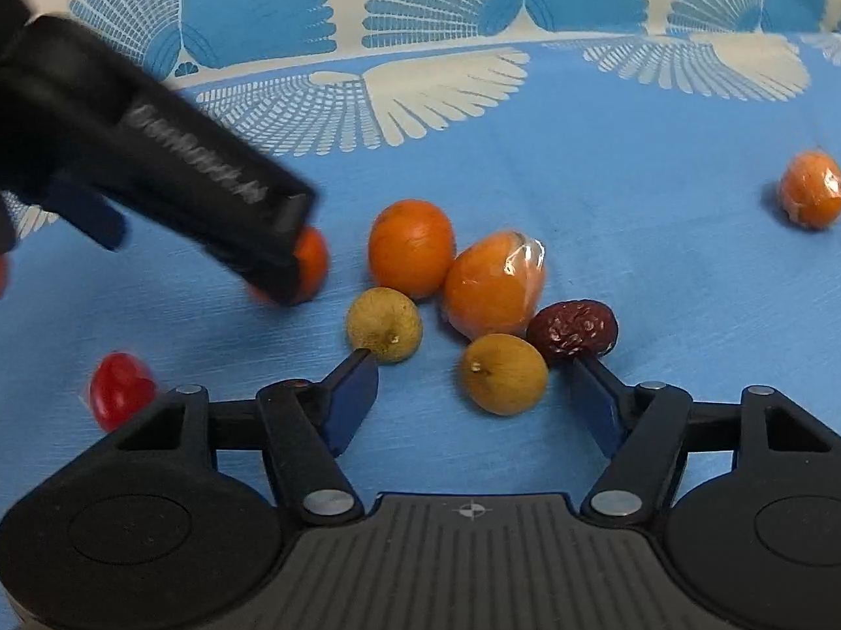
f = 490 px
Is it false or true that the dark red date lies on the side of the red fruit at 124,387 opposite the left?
true

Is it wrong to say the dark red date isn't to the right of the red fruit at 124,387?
yes

